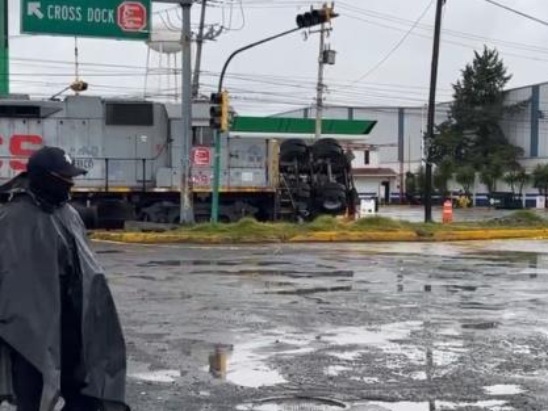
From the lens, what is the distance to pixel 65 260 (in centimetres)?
455

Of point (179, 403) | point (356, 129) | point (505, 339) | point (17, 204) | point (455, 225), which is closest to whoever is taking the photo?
point (17, 204)

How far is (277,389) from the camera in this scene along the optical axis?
7.32 metres

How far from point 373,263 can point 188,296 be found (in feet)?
22.1

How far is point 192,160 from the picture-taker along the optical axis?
93.0 ft

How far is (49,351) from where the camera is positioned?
4.31m

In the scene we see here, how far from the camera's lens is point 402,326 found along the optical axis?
34.5ft

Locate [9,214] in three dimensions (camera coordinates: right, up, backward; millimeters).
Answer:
(-1292, -45, -4475)

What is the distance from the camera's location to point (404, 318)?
11.1 m

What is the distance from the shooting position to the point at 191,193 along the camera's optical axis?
29391 millimetres

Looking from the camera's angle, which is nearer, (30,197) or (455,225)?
(30,197)

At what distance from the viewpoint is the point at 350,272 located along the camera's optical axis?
16.9m

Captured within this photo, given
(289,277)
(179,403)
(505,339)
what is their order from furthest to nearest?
(289,277) → (505,339) → (179,403)

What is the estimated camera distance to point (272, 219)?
31800 mm

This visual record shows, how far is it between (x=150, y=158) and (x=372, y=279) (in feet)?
53.3

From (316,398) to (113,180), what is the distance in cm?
2400

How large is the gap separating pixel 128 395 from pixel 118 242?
738 inches

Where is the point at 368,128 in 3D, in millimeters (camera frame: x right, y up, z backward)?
(4153, 3402, -39866)

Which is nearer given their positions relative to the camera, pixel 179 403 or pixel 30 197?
pixel 30 197

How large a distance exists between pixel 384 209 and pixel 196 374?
185 ft

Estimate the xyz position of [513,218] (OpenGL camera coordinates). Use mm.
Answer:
(8802, -484, -33300)

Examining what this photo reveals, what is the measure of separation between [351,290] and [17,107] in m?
18.7

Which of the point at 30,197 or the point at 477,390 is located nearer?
the point at 30,197
